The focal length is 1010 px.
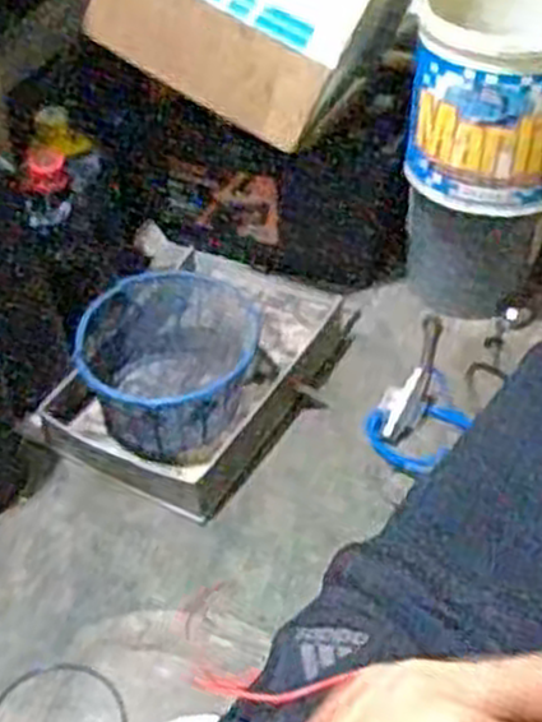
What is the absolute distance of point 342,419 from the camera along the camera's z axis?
1044 mm

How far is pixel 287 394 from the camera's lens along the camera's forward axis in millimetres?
1041

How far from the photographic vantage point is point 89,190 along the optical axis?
1.06 m

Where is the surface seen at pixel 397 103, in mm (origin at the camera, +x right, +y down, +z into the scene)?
(142, -290, 1141)

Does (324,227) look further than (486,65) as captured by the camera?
Yes

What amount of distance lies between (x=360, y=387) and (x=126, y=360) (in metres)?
0.25

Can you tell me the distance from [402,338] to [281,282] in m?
0.16

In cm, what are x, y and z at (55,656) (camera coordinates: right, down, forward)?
(-18.5, 25.3, 86.8)

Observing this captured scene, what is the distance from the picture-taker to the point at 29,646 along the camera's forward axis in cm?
87.3

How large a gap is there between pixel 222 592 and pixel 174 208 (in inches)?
19.42

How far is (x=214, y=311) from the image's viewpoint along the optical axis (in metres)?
1.13

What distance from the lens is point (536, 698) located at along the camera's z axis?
0.28m

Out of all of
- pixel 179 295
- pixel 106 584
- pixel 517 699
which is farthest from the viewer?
pixel 179 295

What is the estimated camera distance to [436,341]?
1.15 metres

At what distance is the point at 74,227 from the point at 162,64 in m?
0.19

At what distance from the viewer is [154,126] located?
116.4 centimetres

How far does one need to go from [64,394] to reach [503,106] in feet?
1.71

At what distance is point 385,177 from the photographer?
3.890ft

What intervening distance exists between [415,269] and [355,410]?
0.23 meters

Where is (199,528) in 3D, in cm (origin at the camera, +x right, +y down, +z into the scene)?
(-6.8, 15.7, 95.6)

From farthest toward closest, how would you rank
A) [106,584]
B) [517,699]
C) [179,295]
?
[179,295], [106,584], [517,699]

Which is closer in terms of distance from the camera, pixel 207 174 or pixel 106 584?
pixel 106 584
